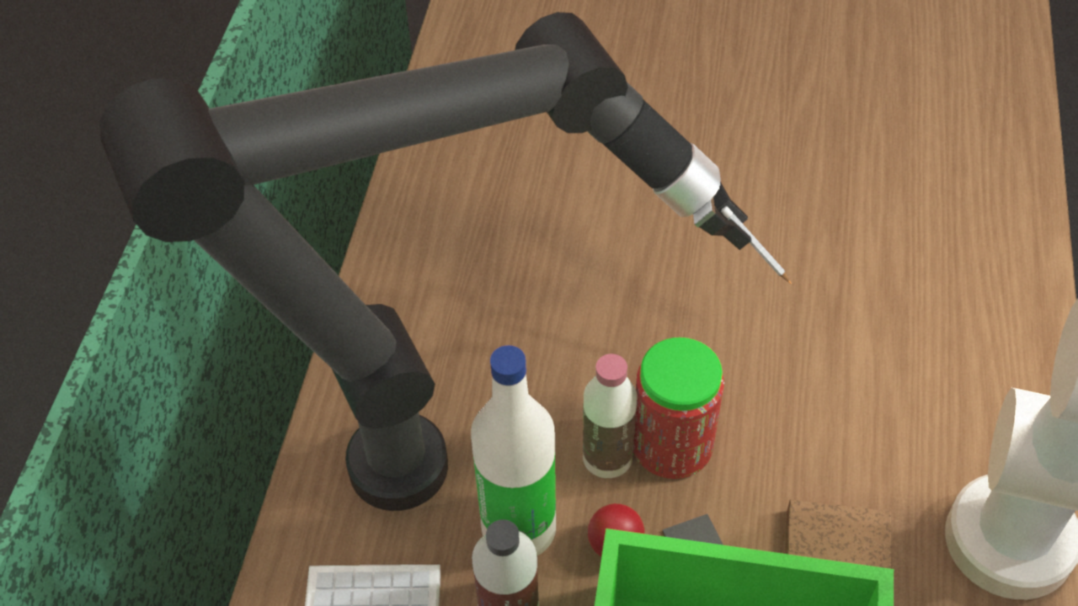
Please tell me the depth of the bottle located at 514,454 as seen from the camera. Reply in plain English.
Answer:
The distance between the camera and the bottle located at 514,454 comes out to 1.17 m.
What's the z-distance of the jar located at 677,407 from the camera? Reply in plain English.
Answer:
The jar located at 677,407 appears at a camera distance of 1.27 m.
Measure the jar located at 677,407 to pixel 937,88, straight line. Reply in plain English.
Answer:
distance from the jar located at 677,407 to pixel 937,88 is roughly 0.70 m
